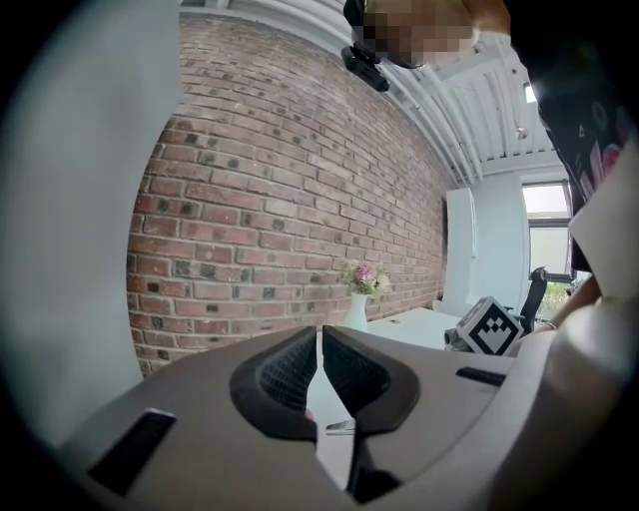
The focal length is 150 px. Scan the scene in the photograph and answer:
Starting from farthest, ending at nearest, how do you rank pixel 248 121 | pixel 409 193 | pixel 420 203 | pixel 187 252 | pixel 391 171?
1. pixel 420 203
2. pixel 409 193
3. pixel 391 171
4. pixel 248 121
5. pixel 187 252

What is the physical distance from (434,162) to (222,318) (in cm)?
240.1

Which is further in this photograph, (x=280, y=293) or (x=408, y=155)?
(x=408, y=155)

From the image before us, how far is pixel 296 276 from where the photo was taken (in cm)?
55.7

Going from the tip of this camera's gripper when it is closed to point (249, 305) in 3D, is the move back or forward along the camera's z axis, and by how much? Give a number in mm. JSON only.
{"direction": "forward", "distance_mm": 362}

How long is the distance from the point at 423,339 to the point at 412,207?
36.32 inches

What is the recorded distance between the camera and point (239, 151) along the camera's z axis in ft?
1.41

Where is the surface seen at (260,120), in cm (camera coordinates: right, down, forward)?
(-22.9, -51.8, 45.3)

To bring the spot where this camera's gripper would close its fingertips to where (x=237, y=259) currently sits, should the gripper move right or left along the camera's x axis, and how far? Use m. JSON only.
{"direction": "left", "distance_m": 0.270}

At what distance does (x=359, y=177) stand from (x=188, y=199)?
0.74 meters

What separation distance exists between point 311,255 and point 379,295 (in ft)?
1.69

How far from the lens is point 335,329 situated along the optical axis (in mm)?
93

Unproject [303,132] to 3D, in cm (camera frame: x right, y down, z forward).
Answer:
(-6.9, -52.2, 54.8)

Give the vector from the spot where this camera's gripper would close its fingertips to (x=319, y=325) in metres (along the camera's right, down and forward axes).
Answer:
(-0.004, 0.262, 0.511)

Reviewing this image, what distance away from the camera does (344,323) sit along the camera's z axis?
50.7 cm

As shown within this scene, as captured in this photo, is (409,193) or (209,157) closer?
(209,157)

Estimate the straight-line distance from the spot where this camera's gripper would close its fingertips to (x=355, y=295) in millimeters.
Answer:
418

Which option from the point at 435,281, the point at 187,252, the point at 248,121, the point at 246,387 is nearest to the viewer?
the point at 246,387

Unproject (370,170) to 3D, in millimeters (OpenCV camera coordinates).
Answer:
(292, -471, 768)

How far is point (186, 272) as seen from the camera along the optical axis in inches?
14.61

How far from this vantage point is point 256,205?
0.47 m

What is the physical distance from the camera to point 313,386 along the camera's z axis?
31.5 centimetres

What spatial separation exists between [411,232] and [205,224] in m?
1.21

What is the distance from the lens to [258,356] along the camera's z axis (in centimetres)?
6.0

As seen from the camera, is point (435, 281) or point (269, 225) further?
point (435, 281)

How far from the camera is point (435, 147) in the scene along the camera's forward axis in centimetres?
153.2

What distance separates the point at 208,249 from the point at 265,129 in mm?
486
